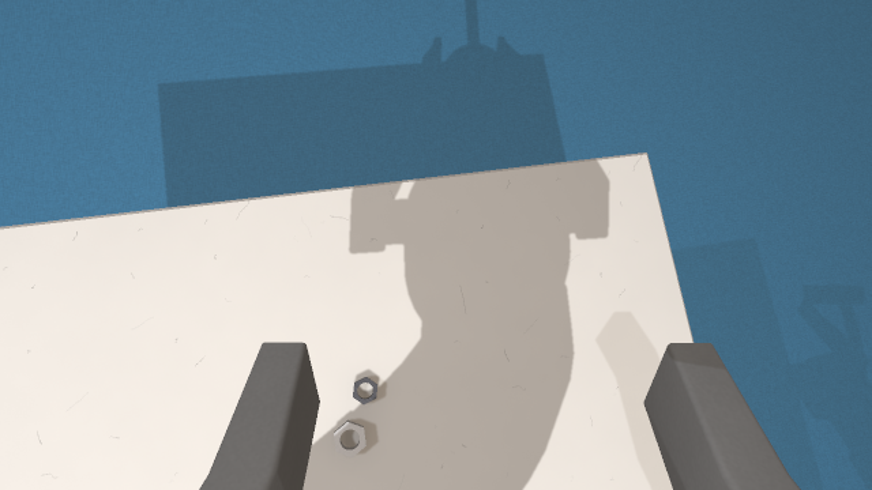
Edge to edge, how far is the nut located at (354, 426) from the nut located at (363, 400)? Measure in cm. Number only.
1
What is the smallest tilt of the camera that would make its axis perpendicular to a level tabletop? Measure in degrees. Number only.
14
